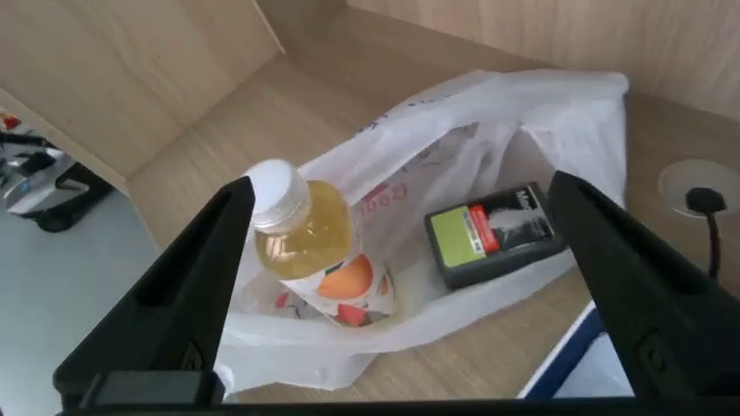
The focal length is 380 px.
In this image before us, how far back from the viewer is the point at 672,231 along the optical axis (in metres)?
0.30

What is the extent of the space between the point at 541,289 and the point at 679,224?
4.78 inches

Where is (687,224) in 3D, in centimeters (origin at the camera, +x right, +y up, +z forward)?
(25.2, -1.5, 29.7)

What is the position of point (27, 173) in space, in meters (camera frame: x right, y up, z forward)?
(-1.352, 0.125, 1.495)

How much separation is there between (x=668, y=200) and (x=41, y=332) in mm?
1842

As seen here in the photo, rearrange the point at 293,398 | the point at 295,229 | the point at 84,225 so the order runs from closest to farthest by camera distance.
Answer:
the point at 295,229, the point at 293,398, the point at 84,225

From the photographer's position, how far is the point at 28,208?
1.51 metres

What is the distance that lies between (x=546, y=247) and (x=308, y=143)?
0.29 meters

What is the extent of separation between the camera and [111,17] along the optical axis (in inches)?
18.82

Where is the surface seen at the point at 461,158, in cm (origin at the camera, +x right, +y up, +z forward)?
(8.7, 4.3, 35.2)

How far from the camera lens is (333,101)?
505 millimetres

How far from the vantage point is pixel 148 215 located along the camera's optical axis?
18.76 inches

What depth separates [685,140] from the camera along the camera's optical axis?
336mm

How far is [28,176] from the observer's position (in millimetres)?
1493

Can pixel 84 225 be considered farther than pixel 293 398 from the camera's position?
Yes

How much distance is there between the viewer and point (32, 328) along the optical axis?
1385 millimetres

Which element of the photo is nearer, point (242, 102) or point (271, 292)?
point (271, 292)

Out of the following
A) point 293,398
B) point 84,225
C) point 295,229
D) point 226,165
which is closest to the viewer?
point 295,229

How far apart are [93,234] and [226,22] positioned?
1.47m

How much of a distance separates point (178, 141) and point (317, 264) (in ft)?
1.38

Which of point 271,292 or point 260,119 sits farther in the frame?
point 260,119

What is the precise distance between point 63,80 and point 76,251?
1.40 m

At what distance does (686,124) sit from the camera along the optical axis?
344 mm
